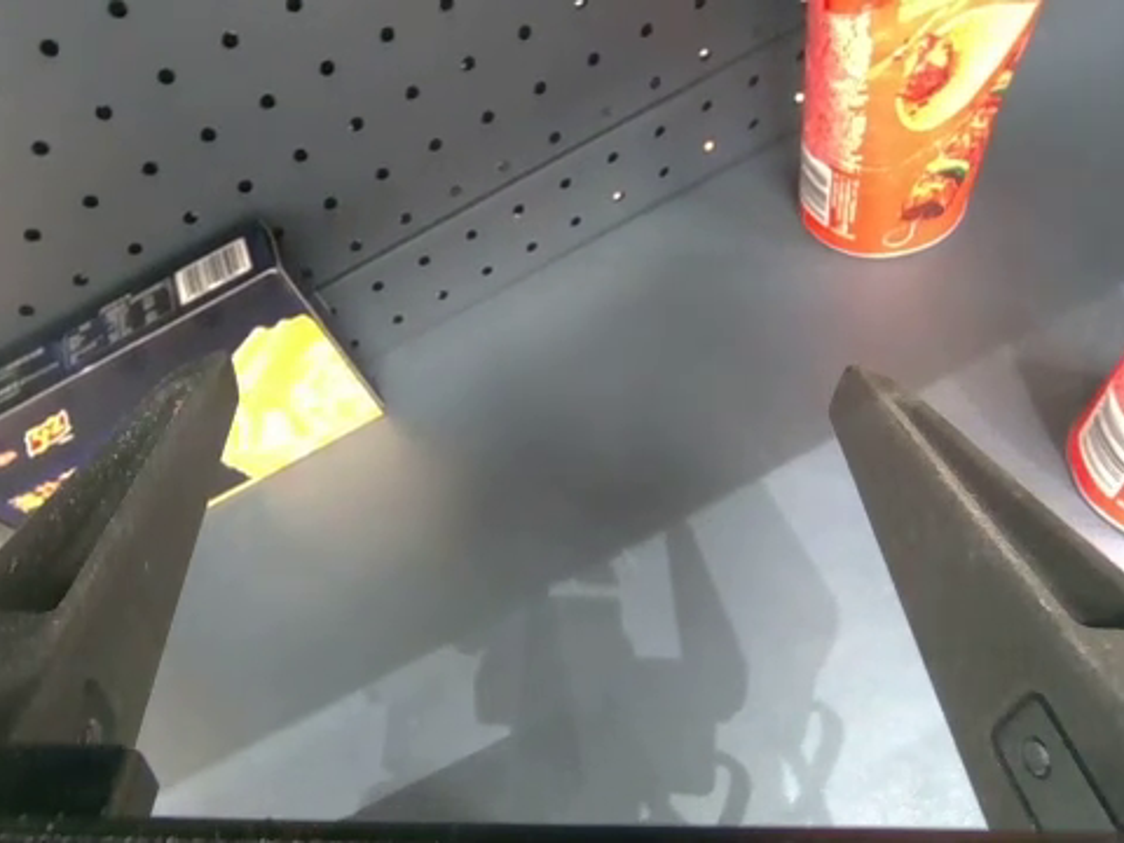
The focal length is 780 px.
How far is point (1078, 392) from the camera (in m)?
0.287
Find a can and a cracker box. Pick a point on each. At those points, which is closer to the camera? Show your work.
Can: at (912, 59), depth ≈ 26.3 cm
Cracker box: at (17, 420), depth ≈ 29.6 cm
Depths: 26.3 < 29.6
Closer to the camera: can
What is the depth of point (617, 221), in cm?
39.3
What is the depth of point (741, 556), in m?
0.291
